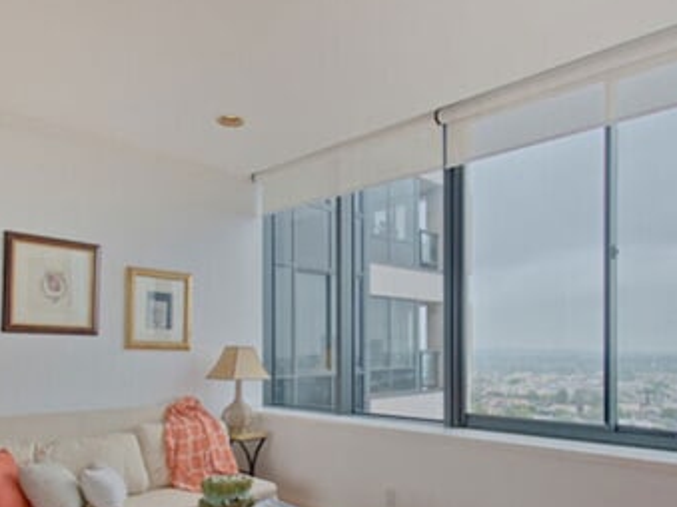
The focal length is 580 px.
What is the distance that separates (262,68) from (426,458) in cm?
242

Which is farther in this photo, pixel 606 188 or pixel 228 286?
pixel 228 286

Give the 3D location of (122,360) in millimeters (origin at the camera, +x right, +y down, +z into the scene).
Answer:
(-1535, 780, 4145)

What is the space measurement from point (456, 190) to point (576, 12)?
4.68 feet

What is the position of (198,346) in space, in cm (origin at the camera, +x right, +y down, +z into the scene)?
(-111, 76, 460)

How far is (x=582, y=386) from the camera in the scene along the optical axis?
10.3 ft

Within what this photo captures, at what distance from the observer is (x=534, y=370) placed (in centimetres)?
334

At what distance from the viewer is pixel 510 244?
3.58m

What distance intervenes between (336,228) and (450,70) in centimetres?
191

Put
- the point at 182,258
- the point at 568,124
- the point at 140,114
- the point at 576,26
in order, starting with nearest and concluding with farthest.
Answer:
the point at 576,26, the point at 568,124, the point at 140,114, the point at 182,258

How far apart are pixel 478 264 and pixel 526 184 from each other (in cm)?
57

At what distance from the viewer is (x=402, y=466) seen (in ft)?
11.7

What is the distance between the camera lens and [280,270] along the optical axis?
16.8ft

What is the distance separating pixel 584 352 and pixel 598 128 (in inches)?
48.2

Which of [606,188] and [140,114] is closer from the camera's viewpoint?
[606,188]

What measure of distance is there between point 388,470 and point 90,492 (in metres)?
1.77

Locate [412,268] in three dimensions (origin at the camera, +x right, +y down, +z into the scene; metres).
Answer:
(0.56, 0.13, 4.29)

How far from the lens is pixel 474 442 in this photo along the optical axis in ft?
10.4

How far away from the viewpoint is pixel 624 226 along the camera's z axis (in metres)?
3.10

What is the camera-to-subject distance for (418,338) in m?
4.15

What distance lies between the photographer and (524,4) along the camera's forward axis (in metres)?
2.53

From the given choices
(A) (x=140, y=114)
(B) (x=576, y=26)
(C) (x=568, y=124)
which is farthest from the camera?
(A) (x=140, y=114)

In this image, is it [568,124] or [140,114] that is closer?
[568,124]
